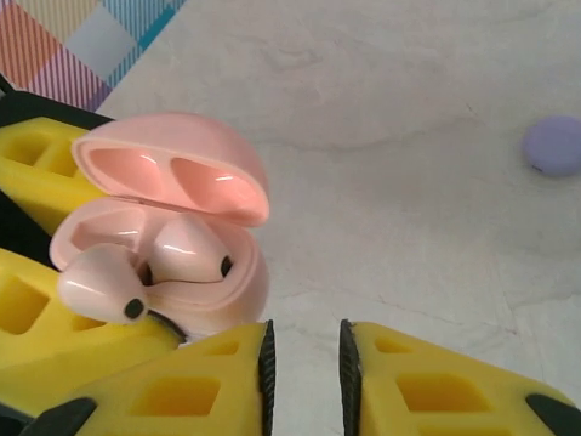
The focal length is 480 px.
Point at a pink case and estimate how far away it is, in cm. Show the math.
Position in the image: (167, 168)
Edges: (150, 307), (193, 114)
Apparent size = sqrt((193 - 150)**2 + (307 - 114)**2) = 198 px
True size ~ 4.3 cm
Distance = focal length * true size / apparent size = 480 * 4.3 / 198 = 10.4 cm
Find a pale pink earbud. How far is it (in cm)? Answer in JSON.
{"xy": [101, 286], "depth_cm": 9.4}
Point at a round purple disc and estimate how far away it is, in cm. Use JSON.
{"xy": [559, 143], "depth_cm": 36.4}
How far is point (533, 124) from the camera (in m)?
0.382
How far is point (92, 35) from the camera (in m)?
0.734
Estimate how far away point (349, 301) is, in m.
0.387
